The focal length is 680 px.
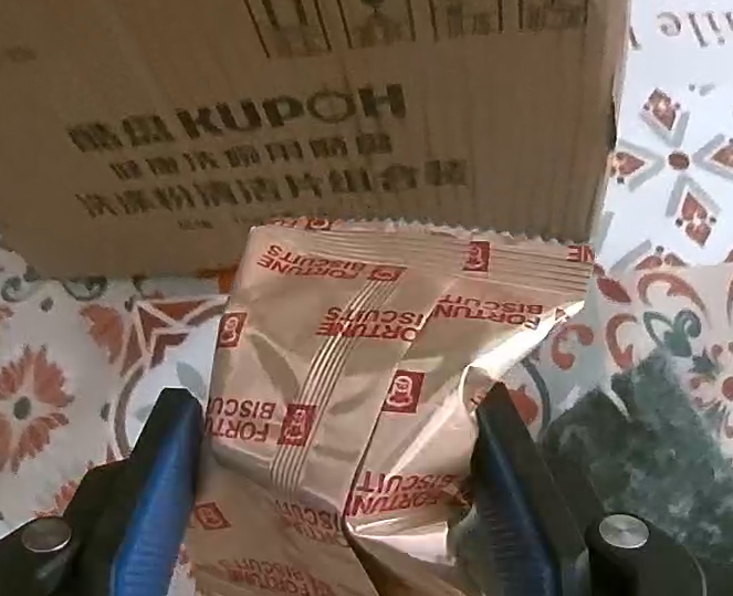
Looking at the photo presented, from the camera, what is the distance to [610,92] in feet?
0.57

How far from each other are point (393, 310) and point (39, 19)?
0.392 feet

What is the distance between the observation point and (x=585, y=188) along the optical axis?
0.21 meters

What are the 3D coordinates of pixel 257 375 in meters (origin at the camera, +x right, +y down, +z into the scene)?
(-0.018, 0.013, 0.109)

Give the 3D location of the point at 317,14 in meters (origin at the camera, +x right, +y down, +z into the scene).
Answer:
(-0.011, -0.066, 0.151)

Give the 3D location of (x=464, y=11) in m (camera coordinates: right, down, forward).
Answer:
(0.024, -0.067, 0.149)

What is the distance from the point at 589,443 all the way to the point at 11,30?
197 mm

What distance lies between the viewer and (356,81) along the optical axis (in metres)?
0.17

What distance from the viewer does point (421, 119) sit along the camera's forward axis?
184 millimetres

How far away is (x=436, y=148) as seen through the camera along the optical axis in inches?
7.67

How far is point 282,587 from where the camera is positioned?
0.11m

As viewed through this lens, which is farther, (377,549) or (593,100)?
(593,100)

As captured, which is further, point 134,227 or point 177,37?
point 134,227

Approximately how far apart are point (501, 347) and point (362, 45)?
0.301ft

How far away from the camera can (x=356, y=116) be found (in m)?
0.18

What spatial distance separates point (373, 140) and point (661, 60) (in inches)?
6.93

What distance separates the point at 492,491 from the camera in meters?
0.10

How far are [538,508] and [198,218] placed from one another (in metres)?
0.18

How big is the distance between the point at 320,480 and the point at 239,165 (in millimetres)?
131

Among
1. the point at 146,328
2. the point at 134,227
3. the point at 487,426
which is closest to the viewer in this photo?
the point at 487,426

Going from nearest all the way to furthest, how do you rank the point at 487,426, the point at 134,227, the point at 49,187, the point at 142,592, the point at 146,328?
the point at 142,592
the point at 487,426
the point at 49,187
the point at 134,227
the point at 146,328

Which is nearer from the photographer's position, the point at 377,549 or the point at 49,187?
the point at 377,549

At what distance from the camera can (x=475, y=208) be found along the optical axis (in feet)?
0.73
